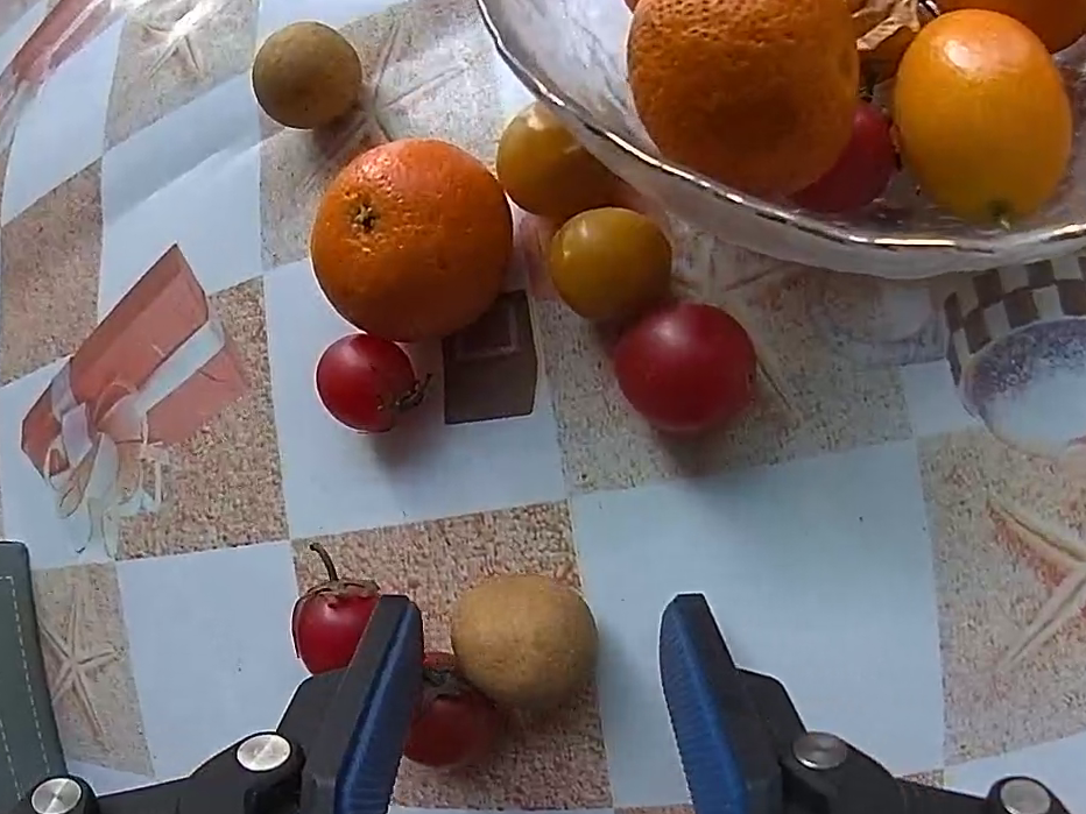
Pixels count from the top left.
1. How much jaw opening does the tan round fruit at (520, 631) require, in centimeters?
A grasp on the tan round fruit at (520, 631) requires a jaw opening of about 2.5 centimeters.
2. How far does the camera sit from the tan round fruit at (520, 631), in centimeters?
The distance between the lens and the tan round fruit at (520, 631) is 11.6 centimeters.
